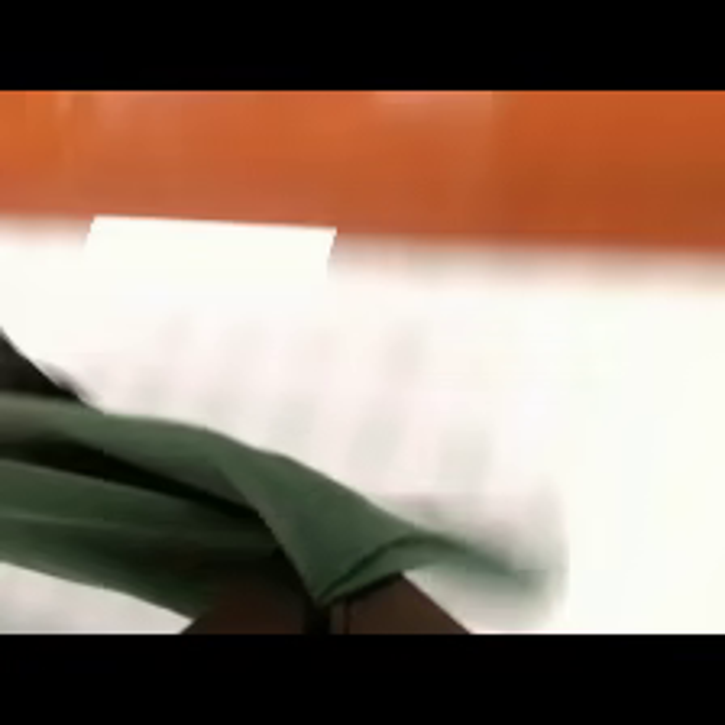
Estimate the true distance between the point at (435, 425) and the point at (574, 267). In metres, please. around 0.179 m
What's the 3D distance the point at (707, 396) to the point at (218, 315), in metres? around 0.430 m
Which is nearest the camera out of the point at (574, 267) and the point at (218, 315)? the point at (574, 267)
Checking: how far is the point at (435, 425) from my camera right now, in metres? around 0.610 m
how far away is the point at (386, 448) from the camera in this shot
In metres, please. around 0.616 m
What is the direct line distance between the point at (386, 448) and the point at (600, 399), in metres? around 0.171 m
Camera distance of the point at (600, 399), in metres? around 0.574 m
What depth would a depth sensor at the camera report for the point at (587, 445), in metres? around 0.565 m
